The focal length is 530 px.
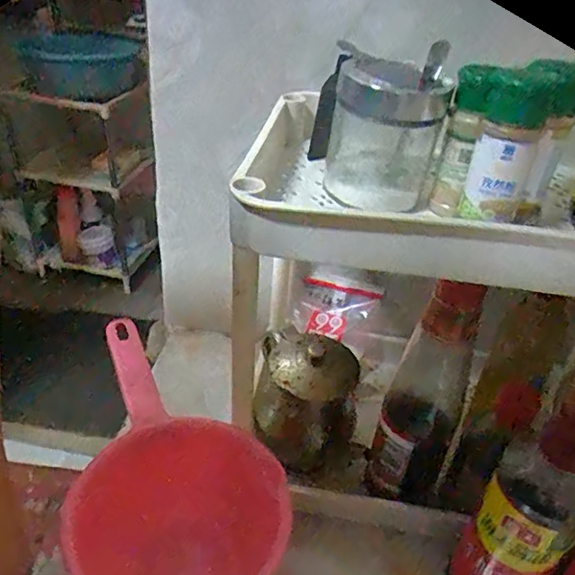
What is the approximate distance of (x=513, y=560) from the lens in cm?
36.3

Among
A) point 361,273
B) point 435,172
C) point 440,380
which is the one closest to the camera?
point 435,172

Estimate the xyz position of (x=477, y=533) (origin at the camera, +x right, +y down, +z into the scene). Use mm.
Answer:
(137, 177, 380)

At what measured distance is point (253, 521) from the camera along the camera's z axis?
1.340ft

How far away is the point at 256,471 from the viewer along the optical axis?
1.358 feet

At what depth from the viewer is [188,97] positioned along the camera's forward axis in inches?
19.58

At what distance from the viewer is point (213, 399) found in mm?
604

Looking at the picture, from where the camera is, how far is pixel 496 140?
316mm

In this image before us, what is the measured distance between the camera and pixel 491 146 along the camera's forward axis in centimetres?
32.3

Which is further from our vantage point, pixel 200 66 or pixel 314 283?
pixel 314 283

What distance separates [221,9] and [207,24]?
0.058 ft

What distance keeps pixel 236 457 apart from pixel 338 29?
13.95 inches

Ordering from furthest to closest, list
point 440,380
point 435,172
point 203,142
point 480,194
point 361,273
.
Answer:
point 361,273
point 203,142
point 440,380
point 435,172
point 480,194

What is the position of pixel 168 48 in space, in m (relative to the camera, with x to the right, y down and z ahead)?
(-0.107, -0.215, 0.477)

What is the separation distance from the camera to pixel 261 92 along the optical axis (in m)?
0.485

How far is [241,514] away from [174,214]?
0.316 meters

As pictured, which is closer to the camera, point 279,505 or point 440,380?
point 279,505

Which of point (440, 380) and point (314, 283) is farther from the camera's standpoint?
point (314, 283)

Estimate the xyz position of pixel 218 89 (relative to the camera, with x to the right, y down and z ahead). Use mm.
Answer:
(-64, -184, 491)

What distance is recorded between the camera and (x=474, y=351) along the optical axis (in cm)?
39.7

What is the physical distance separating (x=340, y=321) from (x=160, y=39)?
0.336 metres

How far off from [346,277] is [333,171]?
7.98 inches

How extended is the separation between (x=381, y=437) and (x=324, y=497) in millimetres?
74
